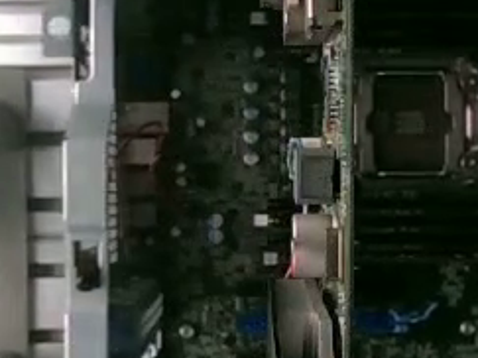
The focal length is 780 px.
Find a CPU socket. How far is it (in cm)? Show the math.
Location: (418, 113)
Edges: (418, 61), (418, 176)
Size in pixels = 176 - 61 = 115 px
Actual size ≈ 6.7 cm
Depth = focal length · actual size / size in pixels = 780 · 6.7 / 115 = 45.4 cm
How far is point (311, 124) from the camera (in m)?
0.45
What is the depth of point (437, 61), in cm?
45.3
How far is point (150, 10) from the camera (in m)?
0.44
